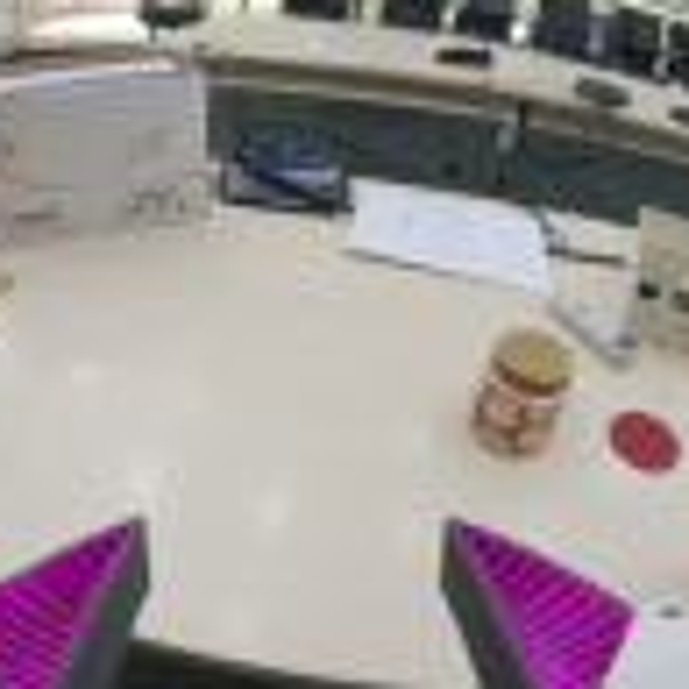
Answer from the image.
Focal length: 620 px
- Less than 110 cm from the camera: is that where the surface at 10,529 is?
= Yes
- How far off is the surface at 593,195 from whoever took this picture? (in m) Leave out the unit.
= 2.906
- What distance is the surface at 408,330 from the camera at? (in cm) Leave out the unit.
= 72.8
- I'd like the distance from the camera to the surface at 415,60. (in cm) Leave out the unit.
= 202.0
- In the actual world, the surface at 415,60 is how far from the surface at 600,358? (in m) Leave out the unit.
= 1.646
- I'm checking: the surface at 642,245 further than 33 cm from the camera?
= Yes
